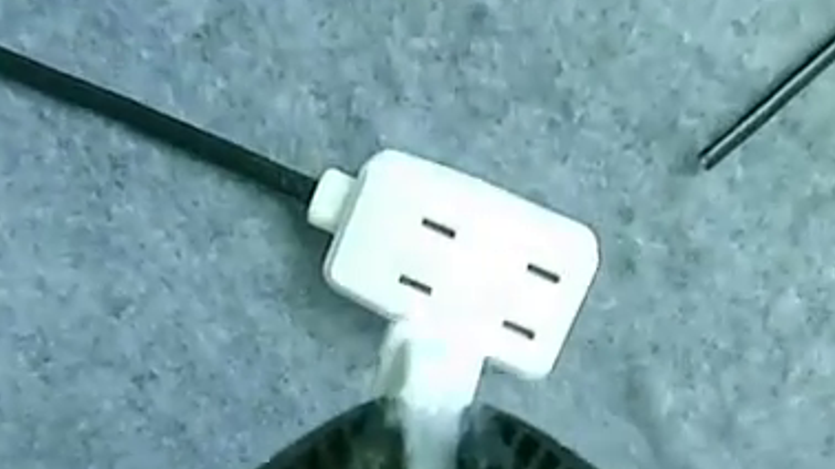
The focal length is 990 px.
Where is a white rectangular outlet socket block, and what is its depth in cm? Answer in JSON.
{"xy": [434, 244], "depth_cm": 18.8}
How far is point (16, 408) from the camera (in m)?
0.209
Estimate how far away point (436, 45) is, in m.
0.199
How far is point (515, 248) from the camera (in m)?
0.188
